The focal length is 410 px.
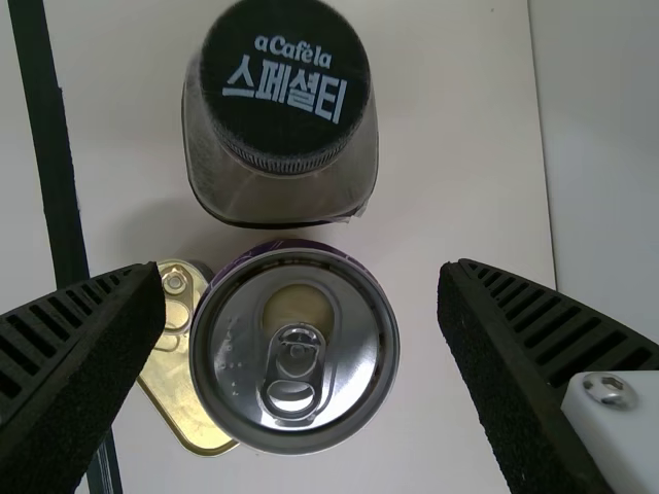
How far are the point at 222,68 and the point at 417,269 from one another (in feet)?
0.67

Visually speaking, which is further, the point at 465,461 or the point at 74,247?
the point at 465,461

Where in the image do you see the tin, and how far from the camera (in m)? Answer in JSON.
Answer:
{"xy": [184, 400], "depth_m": 0.203}

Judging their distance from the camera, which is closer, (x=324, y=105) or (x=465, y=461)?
(x=324, y=105)

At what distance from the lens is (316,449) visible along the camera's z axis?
0.355 feet

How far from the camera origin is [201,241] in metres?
0.25

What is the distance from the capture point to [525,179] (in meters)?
0.28

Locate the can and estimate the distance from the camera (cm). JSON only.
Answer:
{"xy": [293, 350], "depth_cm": 10.5}

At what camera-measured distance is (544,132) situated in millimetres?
277

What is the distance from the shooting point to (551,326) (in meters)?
0.08

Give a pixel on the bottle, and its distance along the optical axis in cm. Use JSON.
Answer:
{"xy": [283, 114], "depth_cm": 9.0}

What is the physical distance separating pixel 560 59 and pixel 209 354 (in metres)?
0.28

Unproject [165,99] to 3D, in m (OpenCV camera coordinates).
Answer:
(-0.100, -0.089, 0.243)

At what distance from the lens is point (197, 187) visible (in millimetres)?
132

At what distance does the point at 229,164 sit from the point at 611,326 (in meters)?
0.10

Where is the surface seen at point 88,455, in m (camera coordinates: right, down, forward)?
(-0.046, 0.040, 0.076)

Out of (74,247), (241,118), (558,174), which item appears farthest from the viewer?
(558,174)

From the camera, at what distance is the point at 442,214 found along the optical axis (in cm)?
26.8

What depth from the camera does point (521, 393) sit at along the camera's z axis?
6.8 cm
